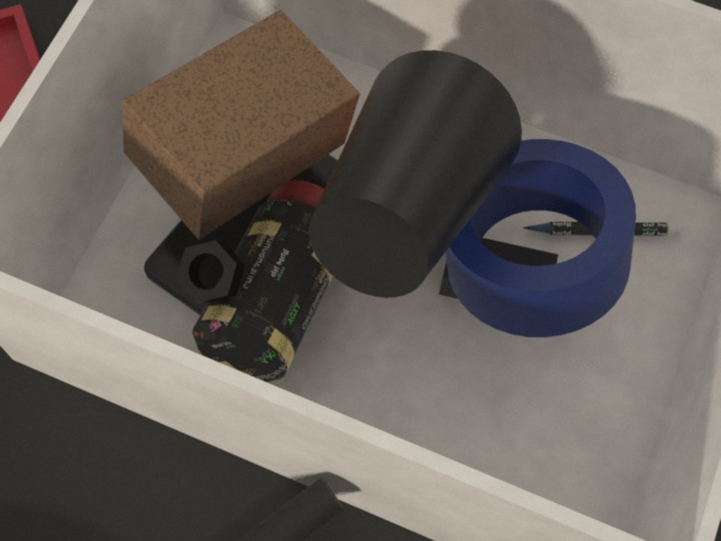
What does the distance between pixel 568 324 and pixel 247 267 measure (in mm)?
189

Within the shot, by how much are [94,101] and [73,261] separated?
116 mm

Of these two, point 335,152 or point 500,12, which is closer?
point 500,12

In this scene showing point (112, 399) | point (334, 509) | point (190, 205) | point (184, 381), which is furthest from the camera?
point (112, 399)

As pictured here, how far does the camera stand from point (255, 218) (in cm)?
66.0

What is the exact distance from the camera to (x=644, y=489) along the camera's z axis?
0.64 meters

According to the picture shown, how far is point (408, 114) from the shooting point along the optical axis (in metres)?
0.54

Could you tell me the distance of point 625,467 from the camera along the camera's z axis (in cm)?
66.0

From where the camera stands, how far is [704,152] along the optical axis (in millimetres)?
698

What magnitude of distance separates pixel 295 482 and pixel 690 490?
24.1 cm

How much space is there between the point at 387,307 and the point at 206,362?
0.21m

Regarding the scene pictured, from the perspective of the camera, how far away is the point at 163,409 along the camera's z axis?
0.62m

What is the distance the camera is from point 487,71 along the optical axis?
563 mm

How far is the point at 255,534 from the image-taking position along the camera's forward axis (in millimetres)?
578

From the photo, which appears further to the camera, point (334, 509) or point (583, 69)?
point (583, 69)

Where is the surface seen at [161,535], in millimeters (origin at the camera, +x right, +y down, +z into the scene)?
(-120, 159, 641)

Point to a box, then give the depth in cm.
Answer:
(237, 122), 61.3 cm

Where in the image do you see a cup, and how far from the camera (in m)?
[414, 171], 0.514 m

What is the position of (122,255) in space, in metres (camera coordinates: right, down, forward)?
(-0.158, -0.010, 0.707)
